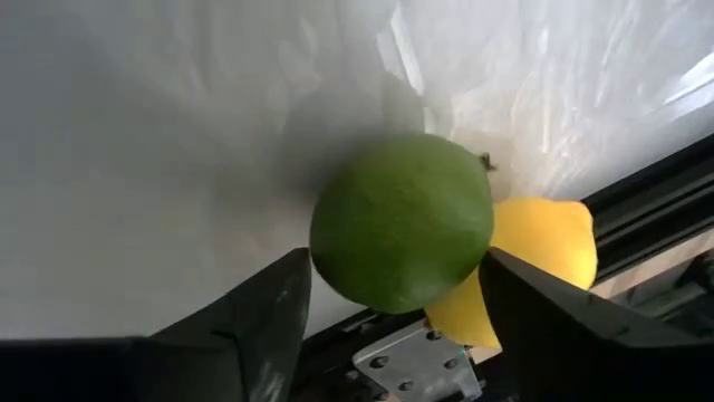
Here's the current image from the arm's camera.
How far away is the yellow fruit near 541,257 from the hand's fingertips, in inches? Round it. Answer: 2 inches.
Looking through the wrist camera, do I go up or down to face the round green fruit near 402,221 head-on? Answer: Looks like up.
